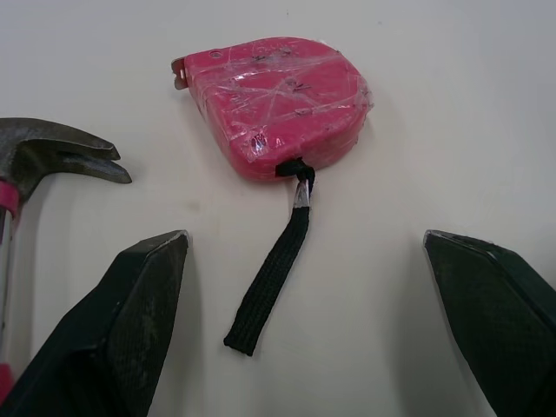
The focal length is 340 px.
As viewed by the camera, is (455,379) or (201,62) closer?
(455,379)

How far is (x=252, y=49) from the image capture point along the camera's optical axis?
126mm

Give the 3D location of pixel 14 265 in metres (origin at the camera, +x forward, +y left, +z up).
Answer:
(0.094, 0.075, -0.016)

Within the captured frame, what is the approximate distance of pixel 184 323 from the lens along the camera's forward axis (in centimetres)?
9.0

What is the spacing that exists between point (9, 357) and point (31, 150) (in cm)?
5.9

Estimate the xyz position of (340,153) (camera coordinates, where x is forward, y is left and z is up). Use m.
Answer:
(0.117, -0.020, 0.019)

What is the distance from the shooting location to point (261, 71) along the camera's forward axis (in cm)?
11.9

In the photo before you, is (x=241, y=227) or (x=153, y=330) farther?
(x=241, y=227)

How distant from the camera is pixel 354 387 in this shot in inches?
3.29

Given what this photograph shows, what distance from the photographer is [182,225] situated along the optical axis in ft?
0.345

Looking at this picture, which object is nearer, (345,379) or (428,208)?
(345,379)

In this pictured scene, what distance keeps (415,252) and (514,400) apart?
0.148 ft

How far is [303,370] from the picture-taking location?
0.085 m

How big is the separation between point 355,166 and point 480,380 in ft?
0.233

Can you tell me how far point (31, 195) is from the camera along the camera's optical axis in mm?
109

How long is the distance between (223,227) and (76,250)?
0.044 meters

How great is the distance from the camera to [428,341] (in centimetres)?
8.9

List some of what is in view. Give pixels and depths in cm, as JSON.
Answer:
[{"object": "tape measure", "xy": [279, 103], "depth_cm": 11.1}]
